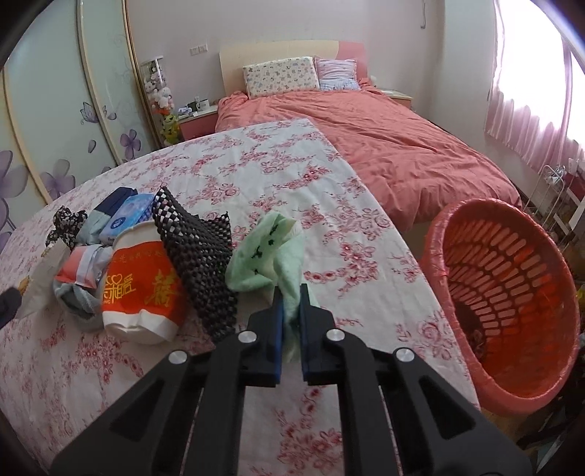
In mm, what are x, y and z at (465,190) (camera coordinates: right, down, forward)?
(631, -176, 624)

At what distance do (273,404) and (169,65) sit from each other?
2.599 metres

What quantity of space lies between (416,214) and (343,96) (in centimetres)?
145.1

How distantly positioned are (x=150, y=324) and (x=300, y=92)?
6.790 ft

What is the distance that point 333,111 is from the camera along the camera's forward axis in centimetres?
128.5

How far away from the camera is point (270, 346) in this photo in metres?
0.075

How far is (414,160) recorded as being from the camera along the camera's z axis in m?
0.750

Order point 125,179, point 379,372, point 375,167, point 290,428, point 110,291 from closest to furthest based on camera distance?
point 379,372
point 290,428
point 110,291
point 125,179
point 375,167

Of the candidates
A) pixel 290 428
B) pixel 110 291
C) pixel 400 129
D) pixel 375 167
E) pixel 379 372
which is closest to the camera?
pixel 379 372

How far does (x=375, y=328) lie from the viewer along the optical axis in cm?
12.9

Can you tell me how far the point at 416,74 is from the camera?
1937 millimetres

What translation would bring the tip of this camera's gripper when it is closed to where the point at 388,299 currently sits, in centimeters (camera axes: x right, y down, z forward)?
(6.6, 0.5, 1.3)

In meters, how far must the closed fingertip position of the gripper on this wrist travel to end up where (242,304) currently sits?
0.036

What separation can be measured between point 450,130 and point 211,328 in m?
3.168

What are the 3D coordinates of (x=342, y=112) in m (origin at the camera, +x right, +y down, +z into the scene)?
(0.332, -0.829, 1.277)

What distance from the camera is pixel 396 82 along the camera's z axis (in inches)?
79.80

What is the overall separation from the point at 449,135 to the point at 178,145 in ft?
4.730

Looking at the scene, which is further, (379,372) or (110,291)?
(110,291)

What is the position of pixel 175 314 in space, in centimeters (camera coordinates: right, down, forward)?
(-7.5, 4.8, 12.6)

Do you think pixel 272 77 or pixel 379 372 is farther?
pixel 272 77

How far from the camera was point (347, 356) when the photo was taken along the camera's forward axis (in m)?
0.067

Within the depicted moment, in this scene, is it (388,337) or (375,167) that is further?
(375,167)

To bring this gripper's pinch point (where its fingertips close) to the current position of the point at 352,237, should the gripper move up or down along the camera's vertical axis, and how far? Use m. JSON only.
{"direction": "up", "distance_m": 0.038}

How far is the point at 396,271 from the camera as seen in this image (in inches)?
6.19

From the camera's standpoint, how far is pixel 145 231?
0.148 metres

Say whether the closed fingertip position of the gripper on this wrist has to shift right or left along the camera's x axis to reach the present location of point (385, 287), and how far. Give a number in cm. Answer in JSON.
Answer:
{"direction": "right", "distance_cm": 6.6}

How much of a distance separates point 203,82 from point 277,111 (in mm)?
1155
